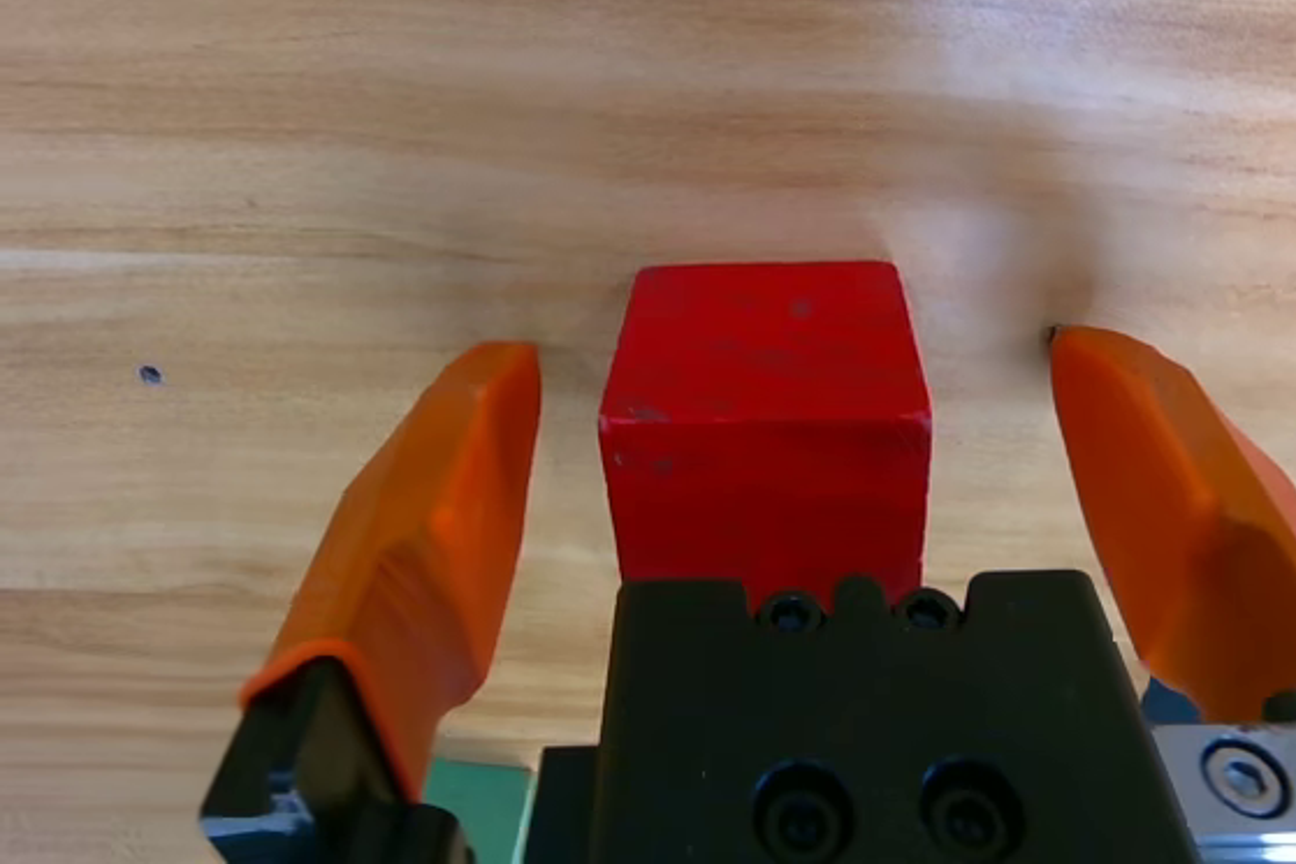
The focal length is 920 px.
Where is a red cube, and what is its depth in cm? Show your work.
Pixel: (766, 413)
Edge pixels: (599, 433), (930, 433)
Span in pixels = 930 - 599 = 331 px
True span ≈ 3.9 cm
Distance from the camera = focal length × true span / span in pixels = 920 × 3.9 / 331 = 10.8 cm
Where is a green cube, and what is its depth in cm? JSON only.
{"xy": [481, 807], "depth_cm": 20.3}
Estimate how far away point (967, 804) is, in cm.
6.2
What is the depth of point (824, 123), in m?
0.130
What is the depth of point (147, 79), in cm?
13.0
